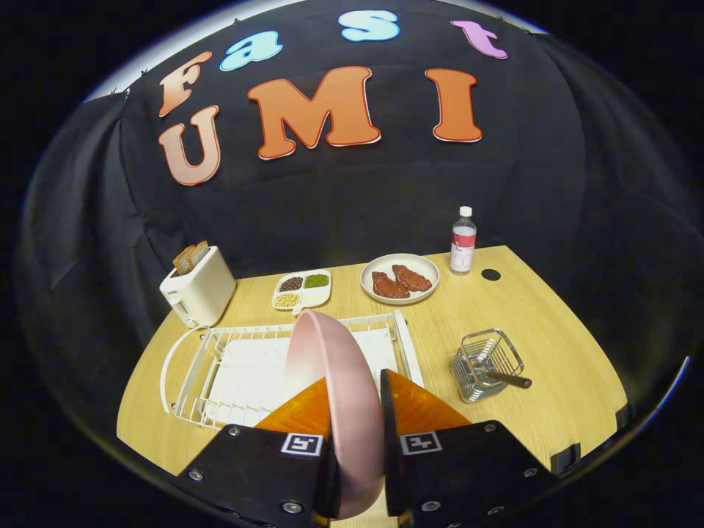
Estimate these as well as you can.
Q1. How far is the surface at (x=502, y=219) from me, looking through this camera? Tell me briefly.
A1. Approximately 677 millimeters.

Q2. Locate a white plate with one point.
A2. (x=400, y=279)

Q3. distance from the surface at (x=396, y=305) to the surface at (x=451, y=402)? Tell me briefly.
A3. Around 277 millimeters.

Q4. Where in the image do you see a bottle, and how far from the camera (in mm)?
A4. (x=463, y=240), 518 millimeters

Q5. What's the camera's distance to the small black disc? Tell me briefly.
A5. Roughly 559 millimeters from the viewpoint.

Q6. Is the surface at (x=336, y=190) located more distant from the camera compared to the wooden table at pixel (x=544, y=323)? Write 1 for yes and 0 for no.
A6. 1

